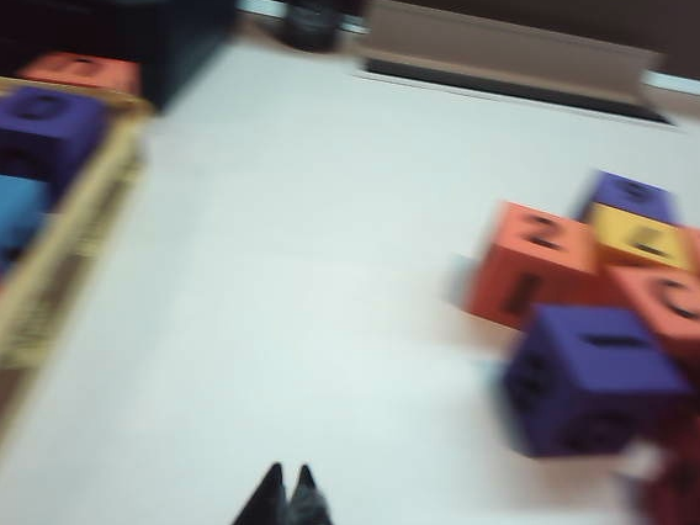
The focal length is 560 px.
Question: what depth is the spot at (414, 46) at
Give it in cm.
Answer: The spot at (414, 46) sits about 67.1 cm away.

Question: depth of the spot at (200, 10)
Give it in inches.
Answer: Around 18.2 in.

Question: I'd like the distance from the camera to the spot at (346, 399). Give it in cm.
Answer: Its depth is about 25.9 cm.

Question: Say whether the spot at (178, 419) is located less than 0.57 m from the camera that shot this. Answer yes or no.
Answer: Yes.

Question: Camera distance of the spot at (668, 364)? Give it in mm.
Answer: That's 243 mm.

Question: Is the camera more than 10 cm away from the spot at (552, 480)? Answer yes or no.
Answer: Yes.

